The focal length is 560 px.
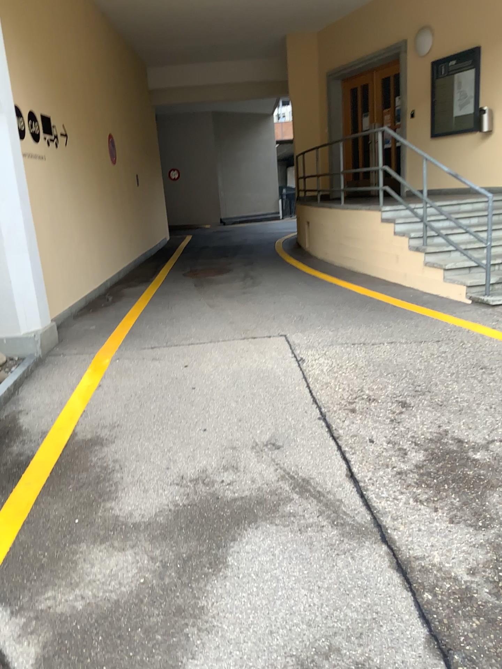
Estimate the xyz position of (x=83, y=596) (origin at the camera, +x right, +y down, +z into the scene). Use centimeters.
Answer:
(-65, 106, 218)

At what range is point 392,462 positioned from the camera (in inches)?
114

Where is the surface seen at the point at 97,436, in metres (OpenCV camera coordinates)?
(-0.96, 0.69, 3.48)

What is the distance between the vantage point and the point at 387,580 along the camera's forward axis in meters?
2.11

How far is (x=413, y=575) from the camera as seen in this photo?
6.94 feet

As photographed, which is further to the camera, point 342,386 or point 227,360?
point 227,360

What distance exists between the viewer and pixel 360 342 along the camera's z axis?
4.69m

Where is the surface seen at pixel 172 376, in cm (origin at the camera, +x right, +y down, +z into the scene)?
(-60, 38, 432)

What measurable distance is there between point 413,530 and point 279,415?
4.36 ft

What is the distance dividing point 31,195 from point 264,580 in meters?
3.96

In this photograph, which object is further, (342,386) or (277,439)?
(342,386)

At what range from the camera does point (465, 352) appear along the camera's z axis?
4316mm

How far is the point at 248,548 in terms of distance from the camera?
2350 mm

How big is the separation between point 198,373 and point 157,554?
6.69 feet

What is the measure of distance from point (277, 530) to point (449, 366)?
2206mm

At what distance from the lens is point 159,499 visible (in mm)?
2771

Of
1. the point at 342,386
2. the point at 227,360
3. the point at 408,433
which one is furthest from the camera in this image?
the point at 227,360

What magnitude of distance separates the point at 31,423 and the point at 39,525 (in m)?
1.18

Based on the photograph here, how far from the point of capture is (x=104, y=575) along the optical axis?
7.49 feet

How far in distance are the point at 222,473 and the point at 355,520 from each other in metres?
0.79

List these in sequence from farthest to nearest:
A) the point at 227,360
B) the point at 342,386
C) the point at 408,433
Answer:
the point at 227,360
the point at 342,386
the point at 408,433

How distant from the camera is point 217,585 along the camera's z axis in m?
2.16
